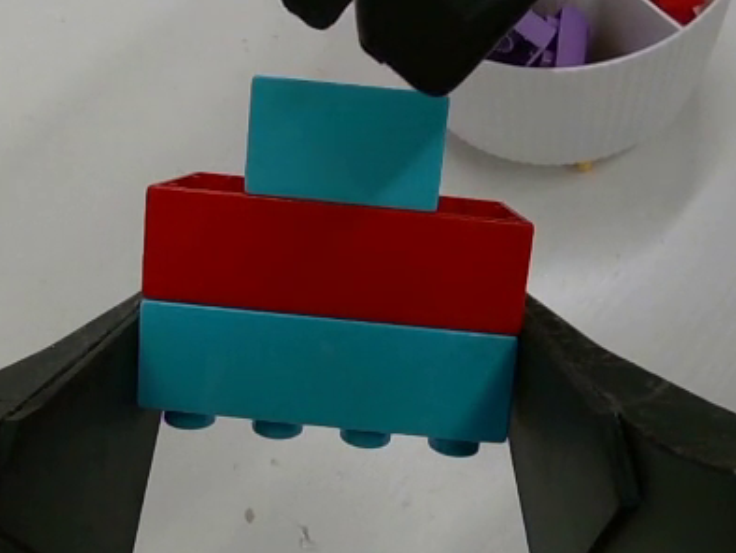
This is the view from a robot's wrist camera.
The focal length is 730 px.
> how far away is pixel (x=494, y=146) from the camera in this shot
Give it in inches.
13.4
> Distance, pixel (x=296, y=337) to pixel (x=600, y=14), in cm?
24.2
